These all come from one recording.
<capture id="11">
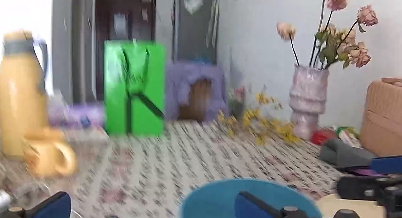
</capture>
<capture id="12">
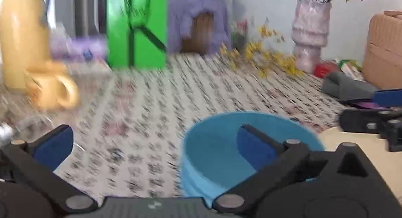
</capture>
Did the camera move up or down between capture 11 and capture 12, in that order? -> Down
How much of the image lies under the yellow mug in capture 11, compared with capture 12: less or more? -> Less
